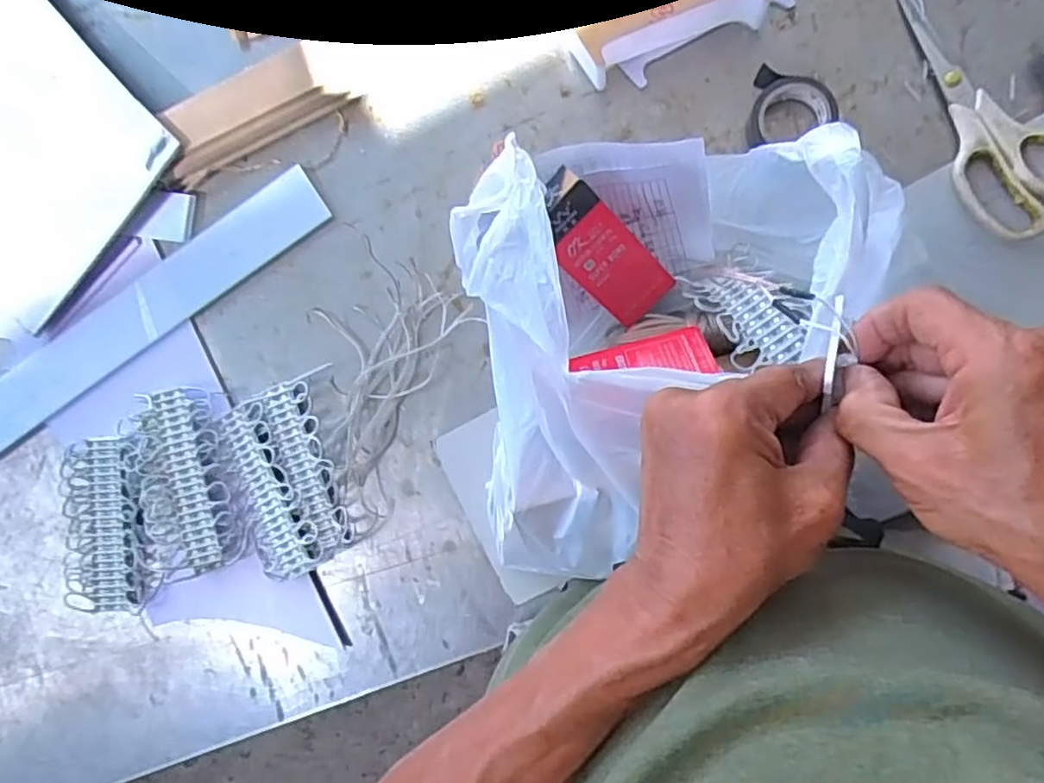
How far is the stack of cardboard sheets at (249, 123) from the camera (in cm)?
53.5
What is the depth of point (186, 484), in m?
0.530
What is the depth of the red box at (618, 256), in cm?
45.6
